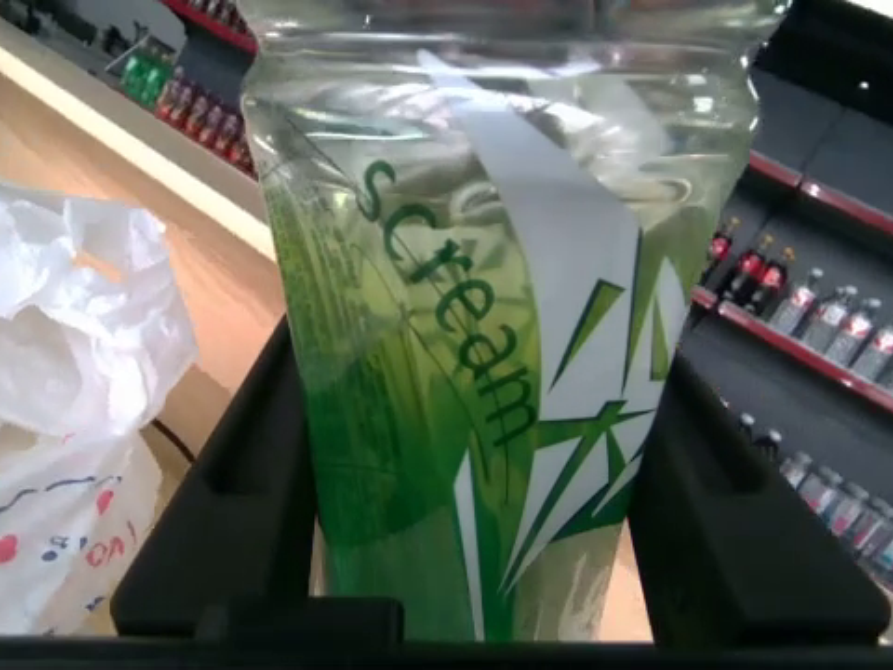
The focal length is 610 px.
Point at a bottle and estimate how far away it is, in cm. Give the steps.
Location: (845, 345)
Edge pixels: (835, 361), (876, 299)
Apparent size = √((876 - 835)² + (361 - 299)²) = 74 px
Actual size ≈ 21.2 cm
Depth = focal length · actual size / apparent size = 610 · 21.2 / 74 = 174.8 cm
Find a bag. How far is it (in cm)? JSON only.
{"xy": [10, 341], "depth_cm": 30.3}
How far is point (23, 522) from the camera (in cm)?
22.1
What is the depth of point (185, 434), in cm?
47.7
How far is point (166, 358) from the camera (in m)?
0.281
